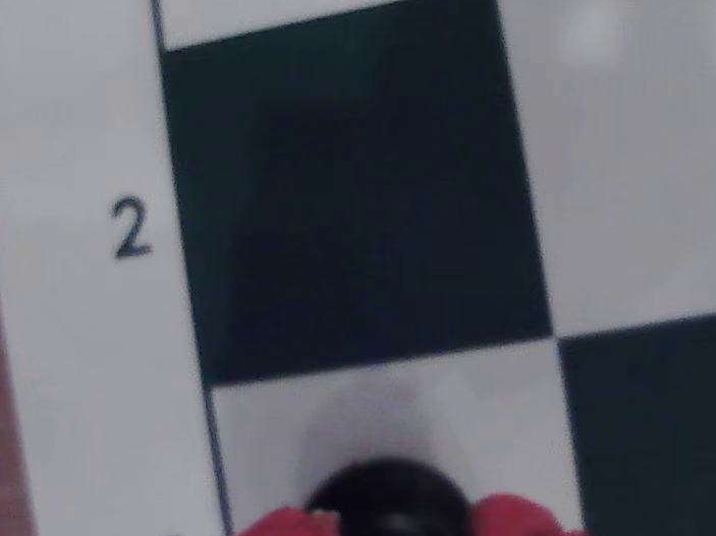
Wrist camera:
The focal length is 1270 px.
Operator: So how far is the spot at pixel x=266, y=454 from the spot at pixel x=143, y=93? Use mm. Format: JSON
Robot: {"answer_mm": 41}
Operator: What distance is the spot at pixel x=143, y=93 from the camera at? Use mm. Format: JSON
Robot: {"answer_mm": 134}
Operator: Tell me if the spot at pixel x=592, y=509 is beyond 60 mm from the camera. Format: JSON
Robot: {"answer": true}
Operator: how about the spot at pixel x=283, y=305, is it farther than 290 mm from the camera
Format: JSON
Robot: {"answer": false}
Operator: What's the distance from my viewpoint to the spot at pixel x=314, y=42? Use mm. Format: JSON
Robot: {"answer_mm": 129}
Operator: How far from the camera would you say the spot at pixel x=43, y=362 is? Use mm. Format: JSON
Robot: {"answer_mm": 135}
